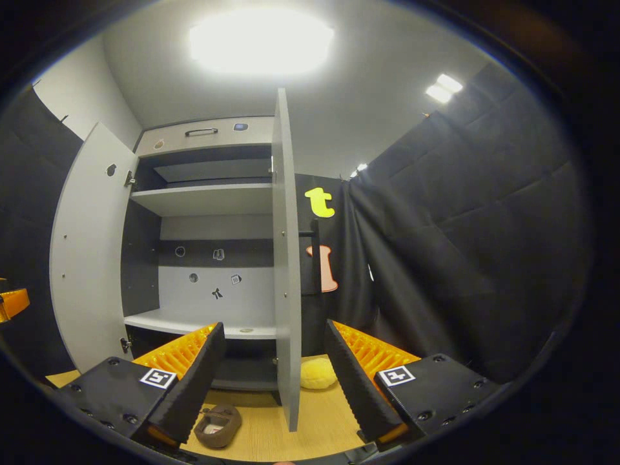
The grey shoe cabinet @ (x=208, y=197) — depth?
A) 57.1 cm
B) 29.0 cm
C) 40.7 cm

A

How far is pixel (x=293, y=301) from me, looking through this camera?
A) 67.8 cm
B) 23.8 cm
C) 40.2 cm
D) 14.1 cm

B

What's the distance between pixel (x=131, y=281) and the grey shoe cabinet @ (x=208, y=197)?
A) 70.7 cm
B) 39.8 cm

B

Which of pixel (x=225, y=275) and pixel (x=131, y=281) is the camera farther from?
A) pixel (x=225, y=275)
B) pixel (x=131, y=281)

A

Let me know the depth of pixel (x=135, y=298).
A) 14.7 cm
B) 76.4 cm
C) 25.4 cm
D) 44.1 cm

D

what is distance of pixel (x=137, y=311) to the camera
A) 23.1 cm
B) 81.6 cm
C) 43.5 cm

C

